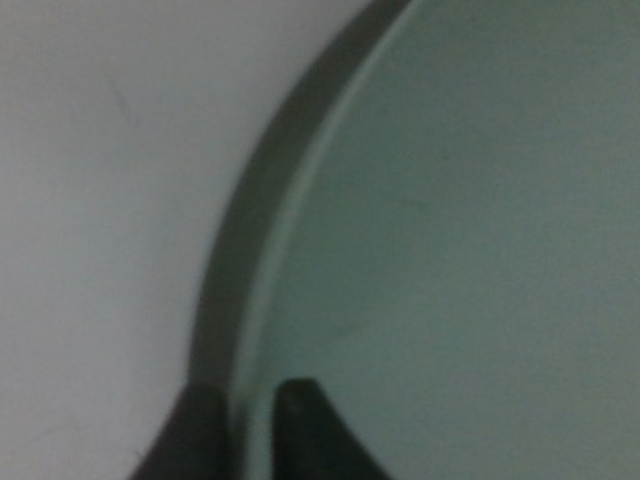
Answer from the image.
sensor-to-green bowl near <590, 238> distance (millimeters): 179
the point at <475, 418> range from camera (millimeters): 171
range to the point at <386, 450> (millimeters): 164
the point at <457, 132> to the green bowl near <590, 238> dist (millimeters): 34
the point at <158, 337> depth beyond the point at <198, 386> (millimeters): 55
the point at <576, 462> distance to camera (millimeters): 179
the point at <457, 132> distance to camera (millimeters): 168
